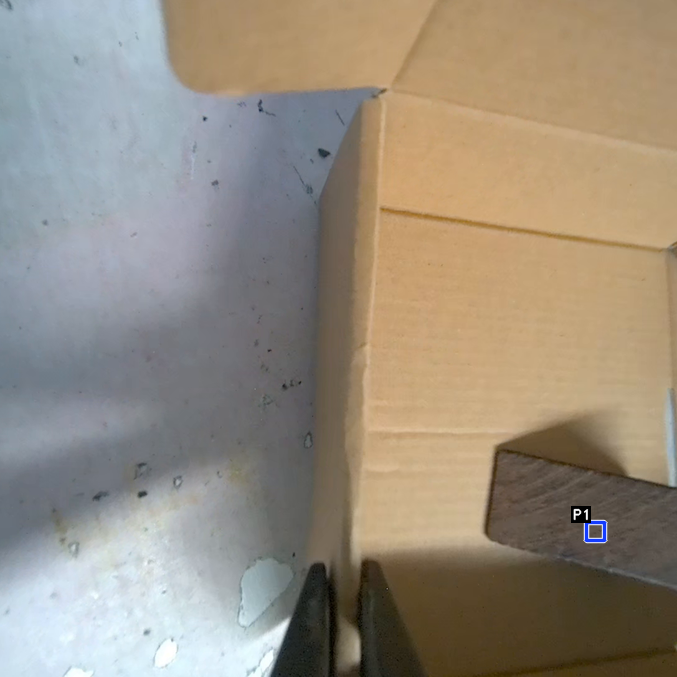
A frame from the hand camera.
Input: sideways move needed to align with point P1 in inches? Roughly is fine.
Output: 4 right
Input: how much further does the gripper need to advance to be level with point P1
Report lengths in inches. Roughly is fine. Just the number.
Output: 2
